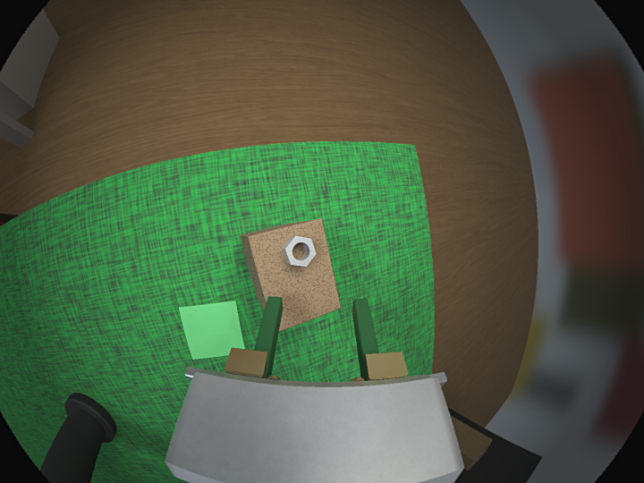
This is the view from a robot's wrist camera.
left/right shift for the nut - Left: 7 mm.
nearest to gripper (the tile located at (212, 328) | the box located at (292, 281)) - The box.
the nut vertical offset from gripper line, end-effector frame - Up: 24 mm.
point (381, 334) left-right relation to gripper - Right.
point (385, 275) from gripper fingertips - 196 mm.
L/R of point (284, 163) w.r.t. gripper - Left.
